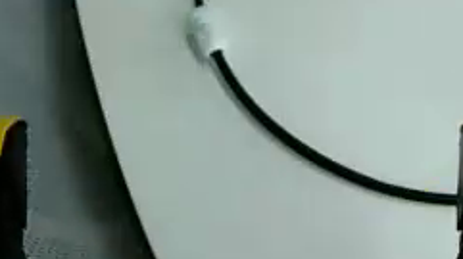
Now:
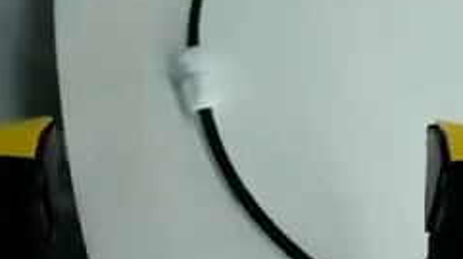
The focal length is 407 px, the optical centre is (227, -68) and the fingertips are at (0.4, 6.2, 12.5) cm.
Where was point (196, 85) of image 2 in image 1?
[208, 33]
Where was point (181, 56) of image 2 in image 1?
[192, 14]
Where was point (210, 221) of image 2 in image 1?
[234, 139]
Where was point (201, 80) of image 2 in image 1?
[211, 28]
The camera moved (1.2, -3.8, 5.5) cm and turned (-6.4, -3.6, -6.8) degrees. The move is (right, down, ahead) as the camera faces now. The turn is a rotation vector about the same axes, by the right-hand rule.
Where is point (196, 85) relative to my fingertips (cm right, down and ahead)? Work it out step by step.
In image 1: (208, 33)
Lens distortion: small
Corrected for the turn = (208, 33) rotated by (6.4, 3.6, 6.8) degrees = (225, -16)
Disparity in y = -16 - 85 = -101 px
Pixels from centre = -16 - (-68) = 52 px
Depth = (focal length * move down - pixels from centre * move ahead) / disparity = (407 * (-3.8) - 52 * 5.5) / (-101) = (-1546.6 - 286) / (-101) = -1832.6 / (-101) = 18.1 cm
Right of the camera ≈ -1.5 cm
Down from the camera ≈ 7.2 cm
Offset = (right, down, depth) - fingertips = (-1.5, 7.2, 18.1) - (0.4, 6.2, 12.5) = (-1.9, 1.0, 5.6) cm
If I closed now, would that point be between the fingertips? no
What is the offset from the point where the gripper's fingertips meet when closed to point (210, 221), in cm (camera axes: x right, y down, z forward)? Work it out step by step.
In image 1: (234, 139)
Lens distortion: too large to triangulate
Estimated depth ≈ 15.1 cm
Right of the camera ≈ -0.8 cm
Down from the camera ≈ 13.2 cm
Offset = (right, down, depth) - fingertips = (-0.8, 13.2, 15.1) - (0.4, 6.2, 12.5) = (-1.2, 7.0, 2.6) cm
If I closed now, would that point be between the fingertips? no
